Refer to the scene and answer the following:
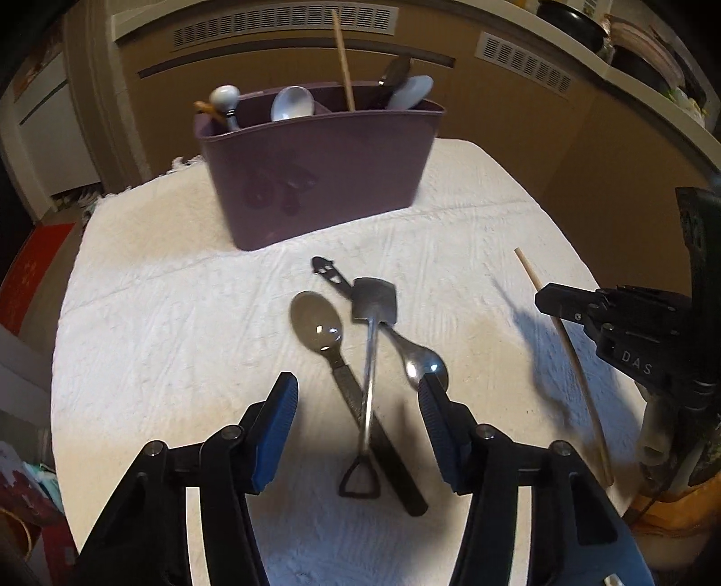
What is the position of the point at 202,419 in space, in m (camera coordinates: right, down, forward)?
(-0.098, 0.070, 0.143)

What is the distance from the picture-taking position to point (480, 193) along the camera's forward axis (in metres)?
0.298

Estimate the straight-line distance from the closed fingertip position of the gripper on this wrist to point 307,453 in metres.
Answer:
0.059

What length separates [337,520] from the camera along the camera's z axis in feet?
0.403

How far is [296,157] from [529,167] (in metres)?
0.812

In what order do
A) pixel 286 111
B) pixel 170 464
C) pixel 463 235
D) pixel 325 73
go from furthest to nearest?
pixel 325 73, pixel 463 235, pixel 286 111, pixel 170 464

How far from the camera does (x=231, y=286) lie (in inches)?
7.59

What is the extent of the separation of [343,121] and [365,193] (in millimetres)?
75

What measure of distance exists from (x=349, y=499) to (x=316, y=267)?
0.163 meters

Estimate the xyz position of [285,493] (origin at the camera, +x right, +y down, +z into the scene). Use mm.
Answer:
(-42, 106, 128)

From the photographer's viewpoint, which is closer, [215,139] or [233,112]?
[215,139]

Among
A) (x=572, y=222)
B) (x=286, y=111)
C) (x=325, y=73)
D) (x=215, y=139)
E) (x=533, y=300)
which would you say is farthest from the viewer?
(x=572, y=222)

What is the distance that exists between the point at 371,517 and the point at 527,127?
87.0 centimetres

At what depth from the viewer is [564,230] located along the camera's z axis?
670 millimetres

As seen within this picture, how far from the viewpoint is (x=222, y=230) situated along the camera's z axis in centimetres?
22.0

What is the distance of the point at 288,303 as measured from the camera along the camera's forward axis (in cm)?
19.1

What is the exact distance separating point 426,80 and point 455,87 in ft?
1.604

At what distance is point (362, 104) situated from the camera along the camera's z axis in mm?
209

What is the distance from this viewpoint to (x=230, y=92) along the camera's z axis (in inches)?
5.58

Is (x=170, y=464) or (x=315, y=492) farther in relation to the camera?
(x=315, y=492)

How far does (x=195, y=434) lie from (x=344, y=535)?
0.353ft

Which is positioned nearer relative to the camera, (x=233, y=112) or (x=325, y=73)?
(x=233, y=112)

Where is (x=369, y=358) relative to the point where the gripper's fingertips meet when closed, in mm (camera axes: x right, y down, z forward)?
(7, -2, 48)

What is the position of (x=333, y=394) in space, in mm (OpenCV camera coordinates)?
(-16, 54, 163)

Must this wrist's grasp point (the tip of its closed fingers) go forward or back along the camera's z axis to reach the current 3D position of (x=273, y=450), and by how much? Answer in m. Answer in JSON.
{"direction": "back", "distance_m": 0.051}

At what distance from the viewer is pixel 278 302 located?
0.626 ft

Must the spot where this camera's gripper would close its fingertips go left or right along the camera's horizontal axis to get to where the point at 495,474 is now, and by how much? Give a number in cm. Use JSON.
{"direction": "right", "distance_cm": 3.5}
